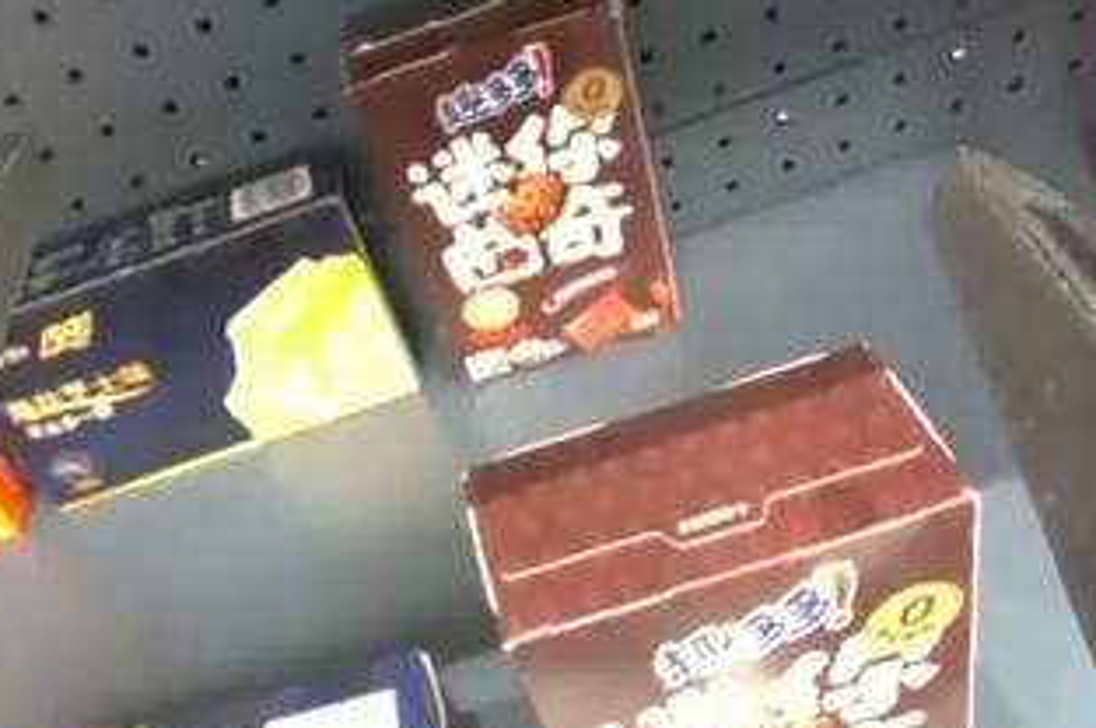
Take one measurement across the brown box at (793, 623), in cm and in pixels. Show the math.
Physical span ≈ 8.8 cm
Endpoints: (535, 699), (975, 570)
Span in pixels = √((975 − 535)² + (699 − 570)²) = 459 px
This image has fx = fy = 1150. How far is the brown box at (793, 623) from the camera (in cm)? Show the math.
Depth = focal length × physical span ÷ span in pixels = 1150 × 8.8 ÷ 459 = 22.0 cm
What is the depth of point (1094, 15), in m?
0.46
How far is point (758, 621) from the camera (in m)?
0.22
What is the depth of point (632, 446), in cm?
23.1
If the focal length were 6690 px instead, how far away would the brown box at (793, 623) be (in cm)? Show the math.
Depth = focal length × physical span ÷ span in pixels = 6690 × 8.8 ÷ 459 = 128.3 cm
